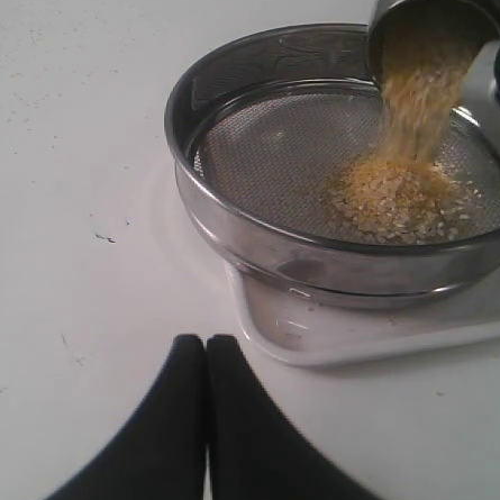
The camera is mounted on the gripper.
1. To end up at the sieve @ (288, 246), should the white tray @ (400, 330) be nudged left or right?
Left.
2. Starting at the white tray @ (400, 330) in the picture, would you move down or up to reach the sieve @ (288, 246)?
Up.
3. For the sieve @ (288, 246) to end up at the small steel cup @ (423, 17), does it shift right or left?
Right.
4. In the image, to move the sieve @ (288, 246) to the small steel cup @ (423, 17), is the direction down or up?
Up.
